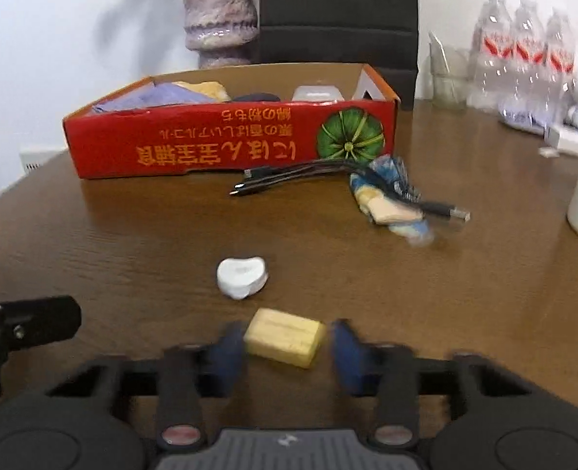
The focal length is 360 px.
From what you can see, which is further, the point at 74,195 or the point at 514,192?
the point at 74,195

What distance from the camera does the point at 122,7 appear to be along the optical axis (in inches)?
25.56

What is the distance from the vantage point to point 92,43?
71.9cm

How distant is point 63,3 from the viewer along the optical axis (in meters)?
0.665

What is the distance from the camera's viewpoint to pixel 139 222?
0.882 feet

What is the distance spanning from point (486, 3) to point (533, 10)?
0.287ft

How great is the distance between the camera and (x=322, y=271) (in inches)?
8.39

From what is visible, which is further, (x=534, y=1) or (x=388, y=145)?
(x=534, y=1)

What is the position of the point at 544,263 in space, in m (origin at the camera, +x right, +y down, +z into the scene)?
(0.180, 0.019, 0.207)

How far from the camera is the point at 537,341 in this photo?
0.510 ft

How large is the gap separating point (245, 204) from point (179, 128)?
0.317 feet

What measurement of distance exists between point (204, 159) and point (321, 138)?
10.8cm

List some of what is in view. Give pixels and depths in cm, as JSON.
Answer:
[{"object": "yellow block", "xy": [286, 337], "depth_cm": 15.7}]

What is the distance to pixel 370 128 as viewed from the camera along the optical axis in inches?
11.26

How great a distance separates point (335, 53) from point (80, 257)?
46.4 cm

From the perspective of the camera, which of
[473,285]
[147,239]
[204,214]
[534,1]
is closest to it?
[473,285]

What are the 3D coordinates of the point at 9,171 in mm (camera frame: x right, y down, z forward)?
(-1101, -258, 1090)

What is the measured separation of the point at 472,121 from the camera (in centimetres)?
48.3
